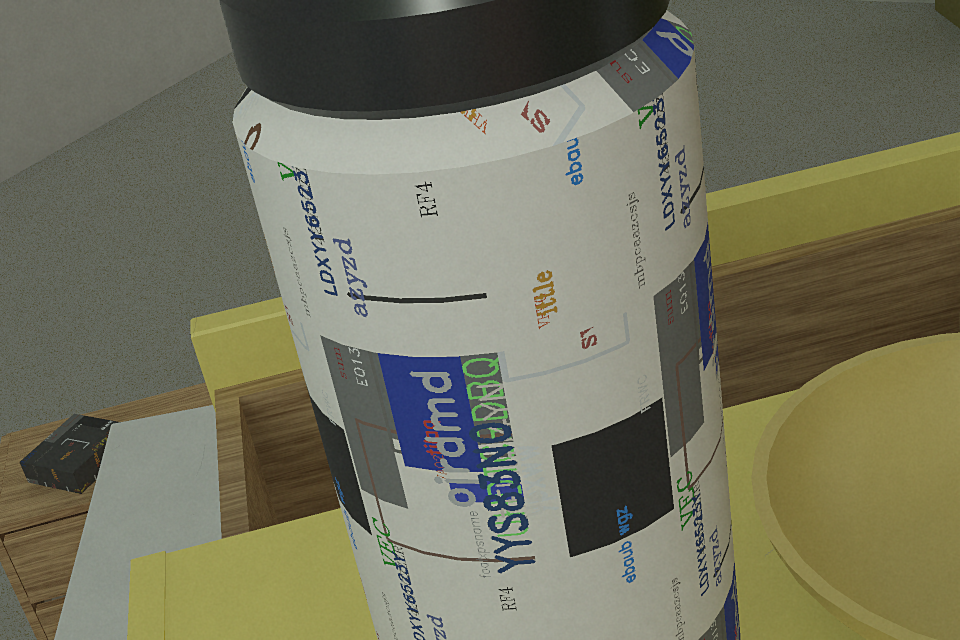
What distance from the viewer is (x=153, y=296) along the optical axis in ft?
8.967

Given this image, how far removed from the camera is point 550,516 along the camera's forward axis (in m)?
0.180

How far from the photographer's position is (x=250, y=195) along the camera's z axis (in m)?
3.099

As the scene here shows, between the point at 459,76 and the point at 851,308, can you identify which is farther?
the point at 851,308

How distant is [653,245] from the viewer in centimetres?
16.8

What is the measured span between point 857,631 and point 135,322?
2.538 m

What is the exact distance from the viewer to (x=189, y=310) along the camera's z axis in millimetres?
2654

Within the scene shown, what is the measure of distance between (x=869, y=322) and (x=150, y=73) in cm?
359.4

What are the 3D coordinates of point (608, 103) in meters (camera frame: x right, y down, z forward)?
(0.016, -0.026, 0.156)

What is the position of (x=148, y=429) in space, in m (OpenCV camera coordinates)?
(-0.221, 0.073, 0.861)

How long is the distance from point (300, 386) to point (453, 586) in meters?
0.249

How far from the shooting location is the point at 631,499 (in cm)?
18.3

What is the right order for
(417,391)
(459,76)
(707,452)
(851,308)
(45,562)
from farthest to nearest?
(45,562), (851,308), (707,452), (417,391), (459,76)

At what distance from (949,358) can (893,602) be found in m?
0.065

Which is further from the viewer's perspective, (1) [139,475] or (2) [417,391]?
(1) [139,475]

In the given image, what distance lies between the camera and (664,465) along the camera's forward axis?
7.25 inches

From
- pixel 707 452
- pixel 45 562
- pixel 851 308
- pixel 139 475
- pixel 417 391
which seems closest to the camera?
pixel 417 391

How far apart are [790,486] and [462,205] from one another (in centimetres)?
14.4

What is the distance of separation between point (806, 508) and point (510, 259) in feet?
0.453

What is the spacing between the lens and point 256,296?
265.9cm

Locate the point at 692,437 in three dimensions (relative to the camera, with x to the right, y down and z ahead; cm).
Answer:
(3.1, 1.7, 18.8)

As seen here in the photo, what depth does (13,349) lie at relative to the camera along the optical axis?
2.634m
